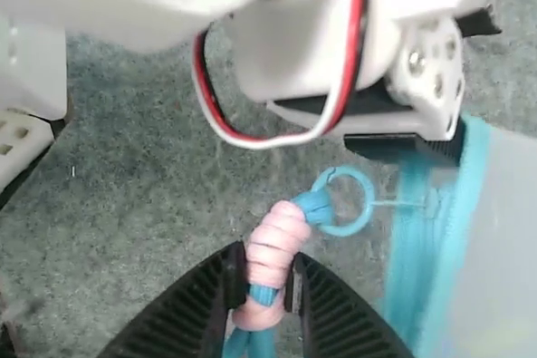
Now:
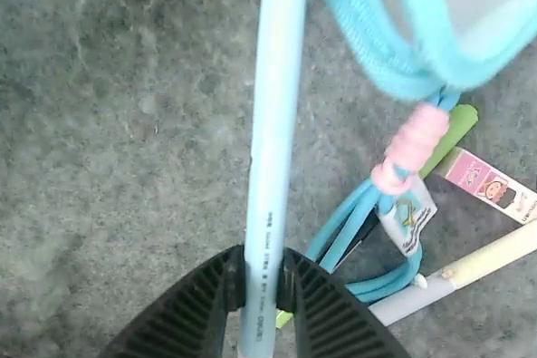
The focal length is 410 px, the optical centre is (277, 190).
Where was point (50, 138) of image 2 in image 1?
[165, 211]
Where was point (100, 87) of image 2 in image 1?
[223, 183]
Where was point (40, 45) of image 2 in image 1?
[188, 137]
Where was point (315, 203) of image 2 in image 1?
hidden
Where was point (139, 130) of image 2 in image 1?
[240, 227]
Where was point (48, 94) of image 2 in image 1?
[178, 176]
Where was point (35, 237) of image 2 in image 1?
[114, 295]
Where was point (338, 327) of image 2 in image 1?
on the gripper
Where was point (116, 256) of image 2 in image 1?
hidden
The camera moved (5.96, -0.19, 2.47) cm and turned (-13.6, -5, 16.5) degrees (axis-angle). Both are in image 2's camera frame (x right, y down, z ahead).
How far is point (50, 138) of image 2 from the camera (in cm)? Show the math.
Same point in image 1: (165, 211)
Lens distortion: small
Corrected for the turn = (165, 211) rotated by (13.6, 5, -16.5) degrees = (198, 140)
Disparity in x = 198 - 50 = 148 px
Pixels from centre = 198 - 277 = -79 px
Depth = (focal length * move right - pixels from centre * move ahead) / disparity = (410 * 5.96 - (-79) * 2.47) / 148 = (2443.6 - (-195.13)) / 148 = 2638.73 / 148 = 17.8 cm
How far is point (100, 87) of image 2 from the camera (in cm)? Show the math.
Same point in image 1: (223, 183)
Lens distortion: small
Corrected for the turn = (223, 183) rotated by (13.6, 5, -16.5) degrees = (244, 96)
Disparity in x = 244 - 100 = 144 px
Pixels from centre = 244 - 277 = -33 px
Depth = (focal length * move right - pixels from centre * move ahead) / disparity = (410 * 5.96 - (-33) * 2.47) / 144 = (2443.6 - (-81.51)) / 144 = 2525.11 / 144 = 17.5 cm
